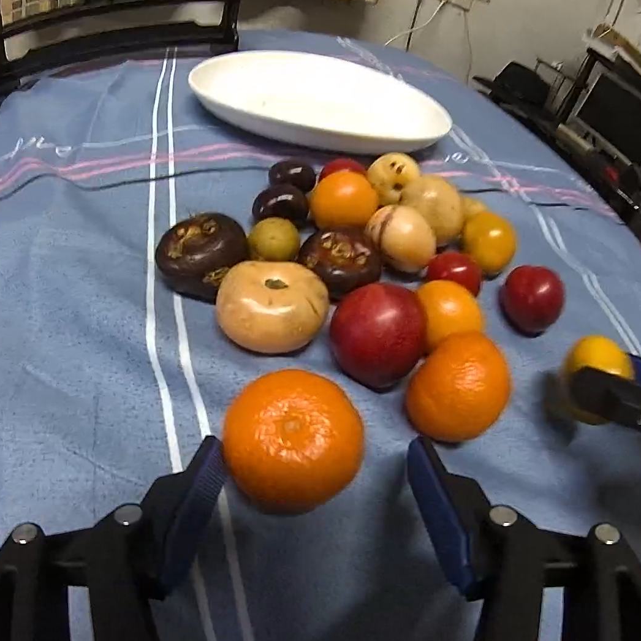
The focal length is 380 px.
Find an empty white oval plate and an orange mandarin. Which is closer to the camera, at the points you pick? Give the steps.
Empty white oval plate: at (316, 101), depth ≈ 32.9 cm
Orange mandarin: at (292, 440), depth ≈ 10.4 cm
Comparison: 10.4 < 32.9
Closer: orange mandarin
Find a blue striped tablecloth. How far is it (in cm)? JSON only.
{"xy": [10, 324], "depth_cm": 13.6}
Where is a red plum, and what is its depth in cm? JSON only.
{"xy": [377, 334], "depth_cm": 13.7}
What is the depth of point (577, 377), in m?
0.13
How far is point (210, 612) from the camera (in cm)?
9.5
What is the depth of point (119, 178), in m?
0.21
